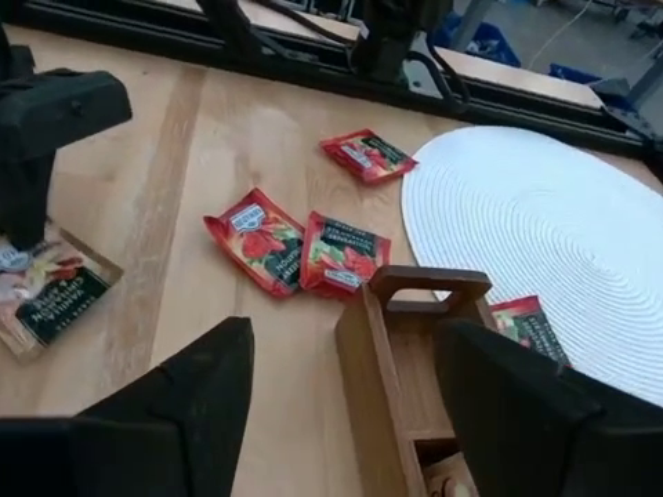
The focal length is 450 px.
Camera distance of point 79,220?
approx. 270 millimeters

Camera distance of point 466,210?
approx. 394 millimeters

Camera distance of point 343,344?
approx. 257 millimeters

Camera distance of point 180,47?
approx. 414 millimeters

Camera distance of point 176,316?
approx. 248 millimeters

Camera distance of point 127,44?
approx. 406 millimeters

